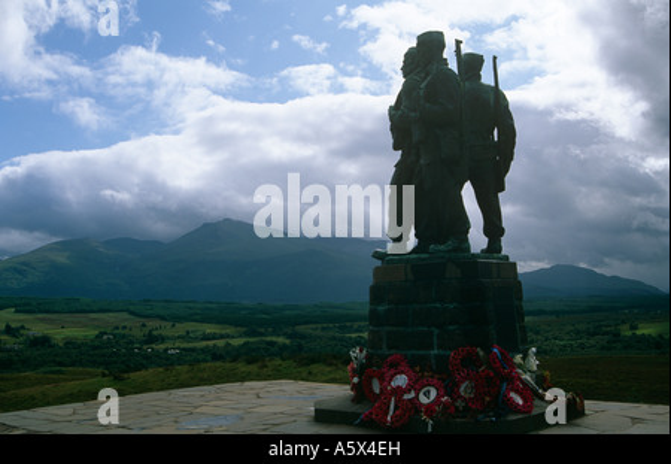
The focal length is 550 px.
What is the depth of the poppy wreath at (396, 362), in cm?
649.2
